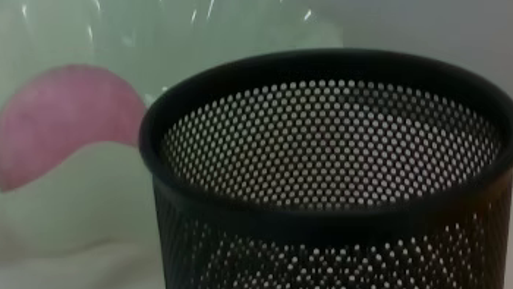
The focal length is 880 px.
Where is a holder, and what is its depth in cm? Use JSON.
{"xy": [331, 275], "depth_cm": 17.2}
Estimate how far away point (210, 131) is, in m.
0.230
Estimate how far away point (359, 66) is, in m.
0.229
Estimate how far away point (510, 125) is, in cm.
18.7
